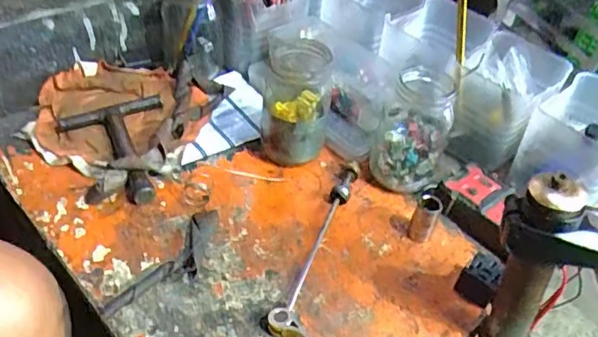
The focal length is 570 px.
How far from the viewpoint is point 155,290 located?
0.42m

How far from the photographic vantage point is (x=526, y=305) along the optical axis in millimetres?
373

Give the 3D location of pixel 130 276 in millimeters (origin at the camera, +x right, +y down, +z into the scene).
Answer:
(-128, 82, 429)

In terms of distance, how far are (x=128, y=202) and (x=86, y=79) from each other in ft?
0.55

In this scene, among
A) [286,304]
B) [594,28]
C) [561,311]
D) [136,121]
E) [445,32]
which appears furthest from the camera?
[594,28]

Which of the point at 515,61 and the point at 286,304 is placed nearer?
the point at 286,304

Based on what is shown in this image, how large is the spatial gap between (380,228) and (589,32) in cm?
138.2

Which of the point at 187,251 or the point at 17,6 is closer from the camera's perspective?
the point at 187,251

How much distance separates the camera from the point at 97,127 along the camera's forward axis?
0.54m

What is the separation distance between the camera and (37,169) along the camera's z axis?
1.663 ft

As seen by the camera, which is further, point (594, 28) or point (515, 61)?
point (594, 28)

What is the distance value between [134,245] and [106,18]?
261 millimetres

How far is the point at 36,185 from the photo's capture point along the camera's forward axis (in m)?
0.49

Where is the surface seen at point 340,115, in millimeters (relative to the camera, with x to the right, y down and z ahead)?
(42, -53, 569)

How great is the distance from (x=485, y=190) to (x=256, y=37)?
277 millimetres

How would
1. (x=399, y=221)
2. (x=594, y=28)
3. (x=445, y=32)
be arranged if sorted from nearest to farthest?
(x=399, y=221) < (x=445, y=32) < (x=594, y=28)

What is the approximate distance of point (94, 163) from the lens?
508mm

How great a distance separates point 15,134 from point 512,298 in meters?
0.45

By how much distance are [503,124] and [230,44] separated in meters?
0.29

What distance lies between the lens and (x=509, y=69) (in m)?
0.58

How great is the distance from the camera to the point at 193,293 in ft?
1.39

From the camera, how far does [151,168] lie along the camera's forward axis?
1.637 ft

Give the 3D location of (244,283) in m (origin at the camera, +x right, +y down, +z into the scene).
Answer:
(-0.042, 0.089, 0.435)
